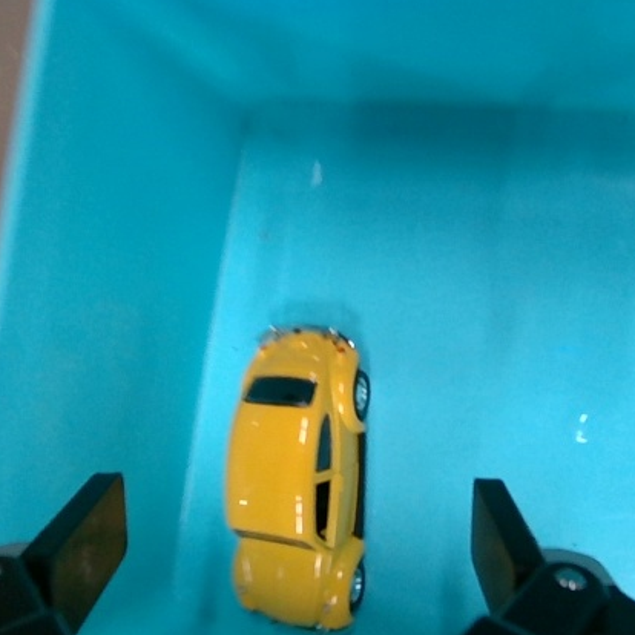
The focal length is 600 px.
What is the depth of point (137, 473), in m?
0.225
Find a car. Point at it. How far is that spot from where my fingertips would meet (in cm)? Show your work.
Where the fingertips would meet: at (303, 491), depth ≈ 16.4 cm
Car: at (299, 502), depth ≈ 19.7 cm
Forward = object depth - fingertip depth = 19.7 - 16.4 = 3.3 cm
Right of the fingertips ≈ -0.3 cm
Down from the fingertips ≈ 1.6 cm
Total distance = √(forward² + right² + down²) = √(3.3² + (-0.3)² + 1.6²) = 3.7 cm
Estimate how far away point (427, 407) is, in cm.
21.5
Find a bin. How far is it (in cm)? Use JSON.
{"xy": [19, 273], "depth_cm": 16.9}
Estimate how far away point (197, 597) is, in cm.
24.0
